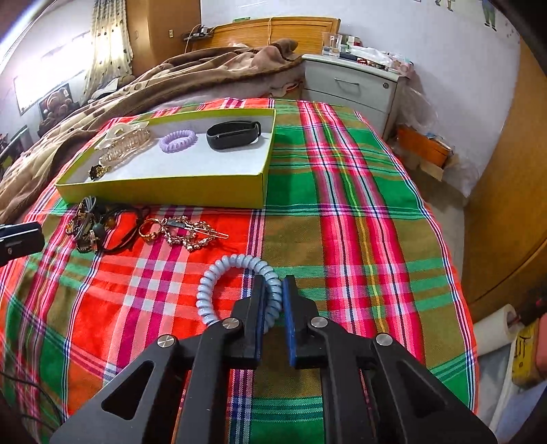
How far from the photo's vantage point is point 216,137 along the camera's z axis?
21.4 centimetres

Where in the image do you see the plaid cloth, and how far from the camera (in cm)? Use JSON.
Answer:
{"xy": [341, 205], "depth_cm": 17.0}

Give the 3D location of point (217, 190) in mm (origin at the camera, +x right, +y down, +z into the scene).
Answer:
(-41, -29, 153)

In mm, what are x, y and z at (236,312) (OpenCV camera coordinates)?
(-16, 38, 89)

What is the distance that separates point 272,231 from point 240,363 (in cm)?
10.1

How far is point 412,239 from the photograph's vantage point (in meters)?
0.15

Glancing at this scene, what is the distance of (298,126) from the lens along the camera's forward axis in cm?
27.0

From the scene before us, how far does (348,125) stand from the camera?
0.921 ft

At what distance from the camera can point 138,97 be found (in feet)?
1.47

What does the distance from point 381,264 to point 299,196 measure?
87 mm

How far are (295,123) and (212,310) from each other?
265 millimetres

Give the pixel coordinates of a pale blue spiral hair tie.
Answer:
[236, 283]

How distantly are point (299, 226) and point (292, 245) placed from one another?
0.059ft

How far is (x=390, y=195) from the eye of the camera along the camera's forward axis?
18.1 cm

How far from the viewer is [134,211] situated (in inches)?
6.42

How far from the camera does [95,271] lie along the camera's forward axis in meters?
0.13

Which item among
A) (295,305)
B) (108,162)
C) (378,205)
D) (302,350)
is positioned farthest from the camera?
(108,162)

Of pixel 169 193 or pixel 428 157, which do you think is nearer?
pixel 169 193

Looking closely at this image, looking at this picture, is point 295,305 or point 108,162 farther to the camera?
point 108,162
